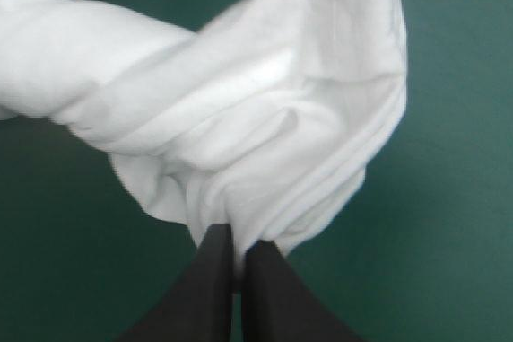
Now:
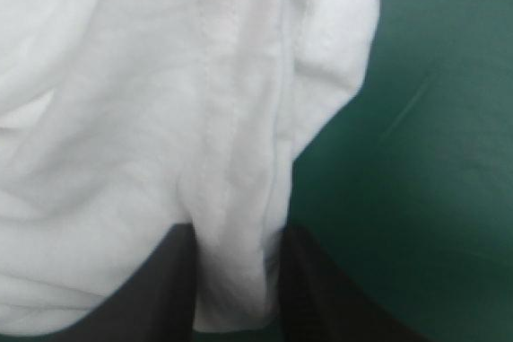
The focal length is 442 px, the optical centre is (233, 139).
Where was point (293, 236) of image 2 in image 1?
on the gripper
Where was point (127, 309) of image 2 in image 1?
on the gripper
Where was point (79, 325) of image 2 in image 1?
on the gripper
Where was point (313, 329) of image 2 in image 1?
on the gripper
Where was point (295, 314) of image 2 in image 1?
on the gripper
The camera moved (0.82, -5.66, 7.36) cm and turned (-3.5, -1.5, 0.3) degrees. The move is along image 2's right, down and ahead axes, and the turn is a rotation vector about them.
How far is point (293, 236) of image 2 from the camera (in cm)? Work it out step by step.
Match in image 1: it moves with the camera, so can't triangulate
Estimated depth ≈ 11.0 cm
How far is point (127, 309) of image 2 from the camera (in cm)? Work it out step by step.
Match in image 1: it moves with the camera, so can't triangulate
Estimated depth ≈ 7.8 cm
